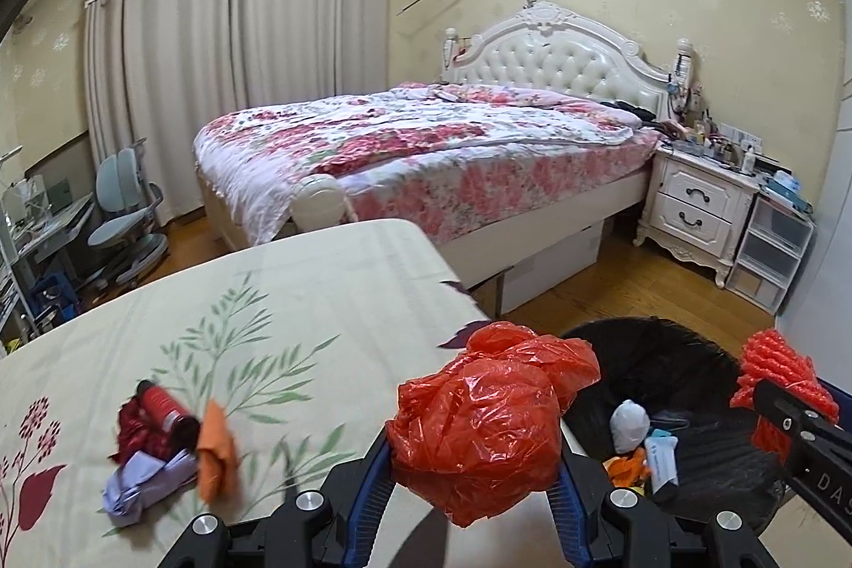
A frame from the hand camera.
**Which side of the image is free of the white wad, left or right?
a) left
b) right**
a

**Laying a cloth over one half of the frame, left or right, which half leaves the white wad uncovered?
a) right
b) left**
b

